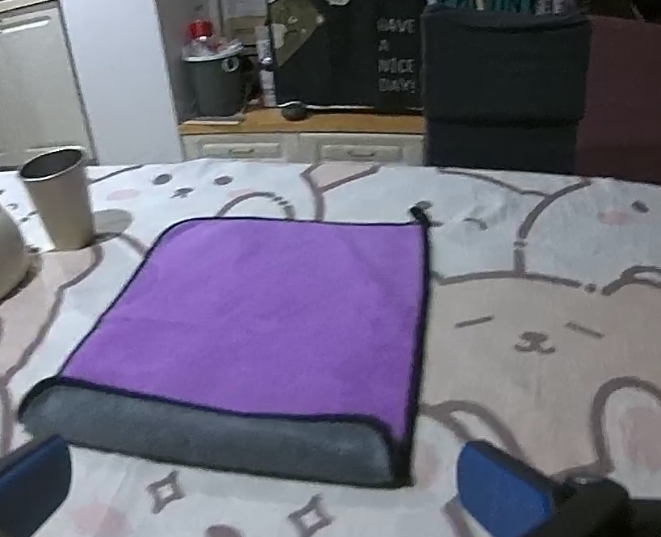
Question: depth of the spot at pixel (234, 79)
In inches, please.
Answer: 92.7 inches

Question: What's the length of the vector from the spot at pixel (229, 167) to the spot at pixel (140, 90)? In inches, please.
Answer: 68.7 inches

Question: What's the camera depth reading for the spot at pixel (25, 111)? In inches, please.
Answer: 97.9 inches

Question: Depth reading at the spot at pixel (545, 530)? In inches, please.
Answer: 2.9 inches

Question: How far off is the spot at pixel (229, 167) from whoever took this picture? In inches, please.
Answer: 32.0 inches

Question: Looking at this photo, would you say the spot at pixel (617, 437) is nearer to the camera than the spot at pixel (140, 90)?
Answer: yes

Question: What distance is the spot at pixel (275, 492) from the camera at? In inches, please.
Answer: 15.2 inches

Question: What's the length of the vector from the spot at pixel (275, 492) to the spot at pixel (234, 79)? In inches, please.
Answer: 86.7 inches

